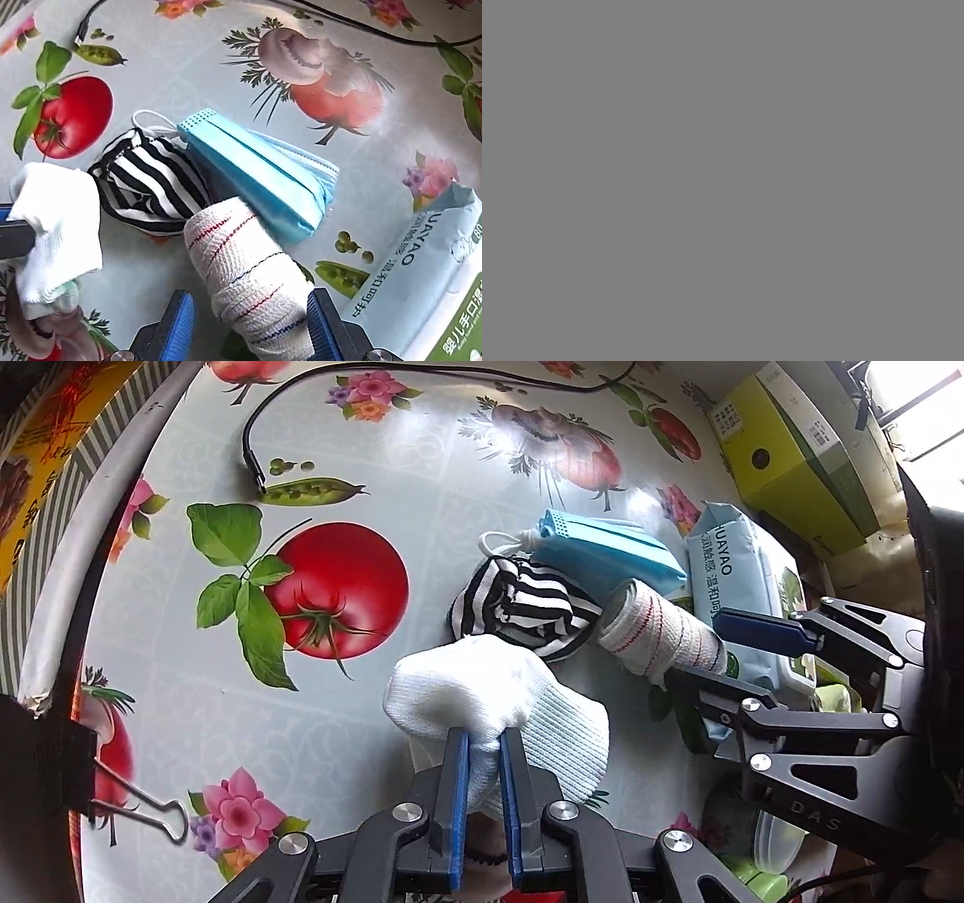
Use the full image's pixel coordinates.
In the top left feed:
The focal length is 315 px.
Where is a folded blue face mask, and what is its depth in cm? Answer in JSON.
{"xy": [263, 175], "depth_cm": 14.5}
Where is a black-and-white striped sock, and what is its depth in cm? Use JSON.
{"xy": [146, 181], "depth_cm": 15.2}
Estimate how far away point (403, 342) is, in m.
0.105
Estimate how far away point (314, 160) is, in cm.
17.6
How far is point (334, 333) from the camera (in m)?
0.089
